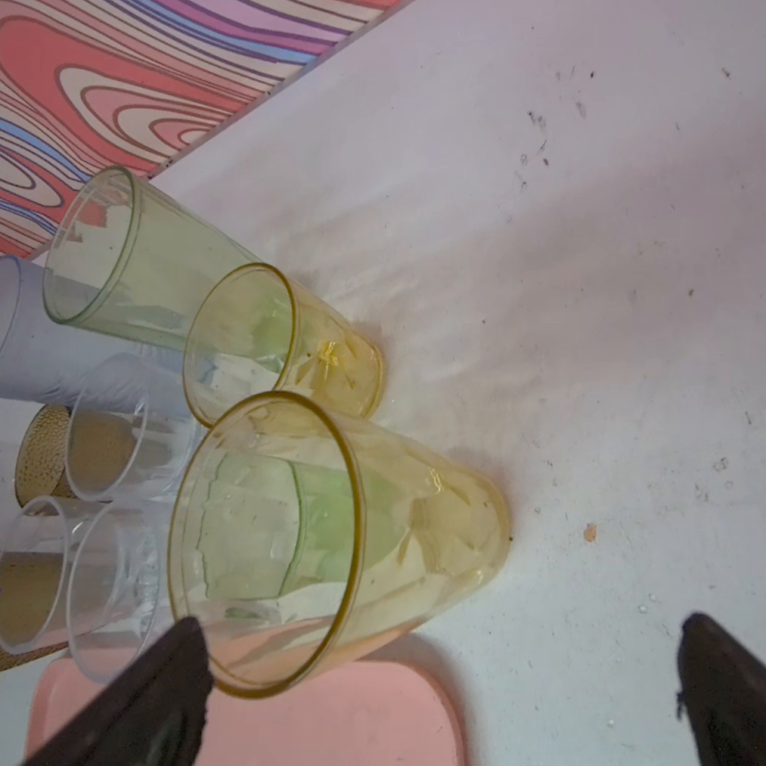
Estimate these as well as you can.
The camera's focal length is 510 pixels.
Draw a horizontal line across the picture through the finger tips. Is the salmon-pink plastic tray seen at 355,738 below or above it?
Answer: below
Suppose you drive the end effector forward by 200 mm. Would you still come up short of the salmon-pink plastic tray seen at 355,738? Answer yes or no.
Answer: no
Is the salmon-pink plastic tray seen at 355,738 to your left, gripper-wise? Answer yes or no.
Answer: yes
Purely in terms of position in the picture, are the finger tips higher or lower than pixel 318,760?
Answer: higher
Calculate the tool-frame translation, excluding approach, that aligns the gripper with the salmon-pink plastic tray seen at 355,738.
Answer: left 40 mm; down 204 mm
